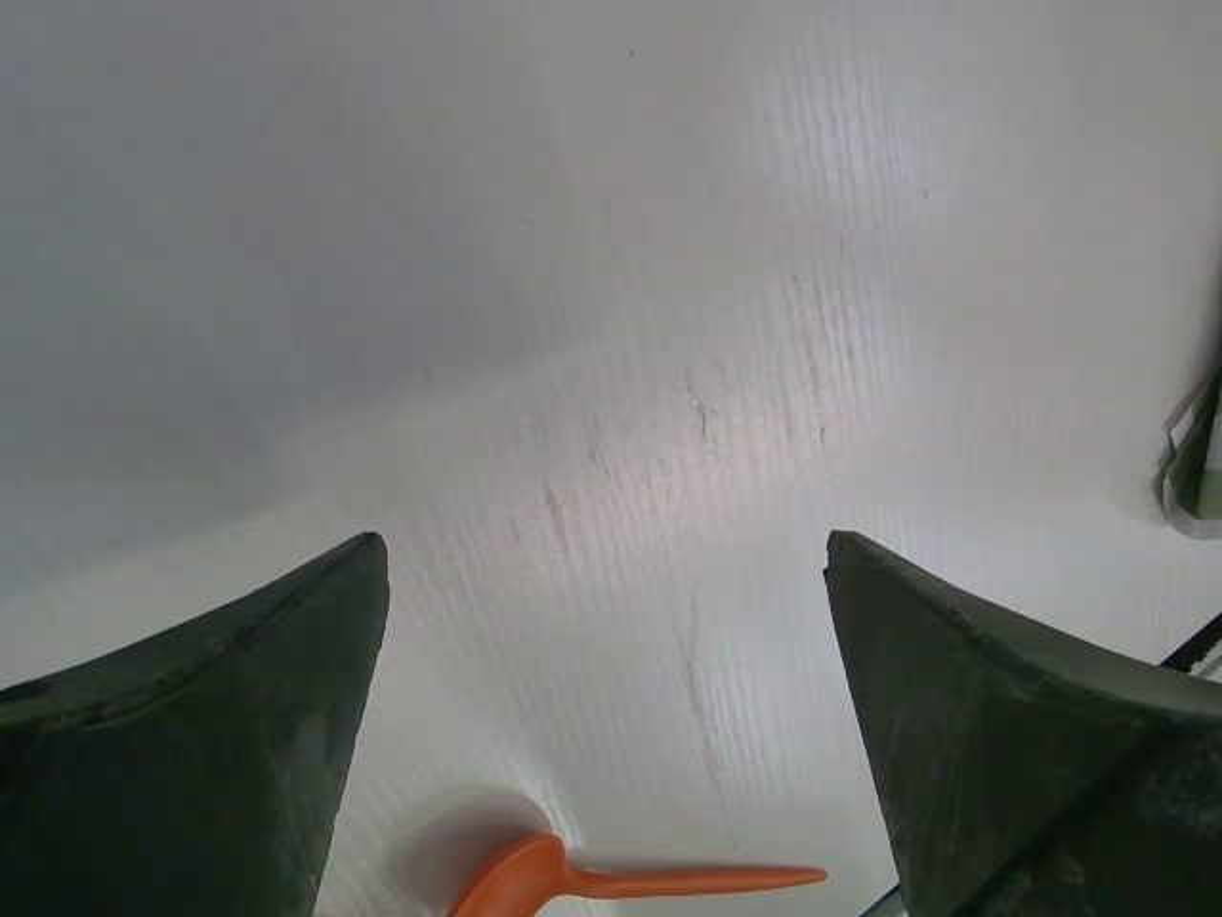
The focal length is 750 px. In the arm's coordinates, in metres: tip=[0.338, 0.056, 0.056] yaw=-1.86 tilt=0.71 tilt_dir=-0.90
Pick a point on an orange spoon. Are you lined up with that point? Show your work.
Orange spoon: pixel (531, 874)
Where the gripper would land if lowered straight down: (528, 485)
Error right in the image ≈ -0.007 m
Error up in the image ≈ -0.116 m
Image right, in the arm's axes = (cos(yaw), sin(yaw)) = (cos(-1.86), sin(-1.86)) = (-0.285, -0.958)
Image up, in the arm's axes = (-sin(yaw), cos(yaw)) = (0.958, -0.285)
Move = error right × image right + error up × image up = -0.007 × (-0.285, -0.958) + (-0.116) × (0.958, -0.285) = (-0.109, 0.040) m
New position = tip + move = (0.338, 0.056) + (-0.109, 0.040) = (0.229, 0.096) m
Length of the move = √((-0.109)² + 0.040²) = 0.116 m
Lined up (within 0.02 m)? 0.116 ≥ 0.02, so no
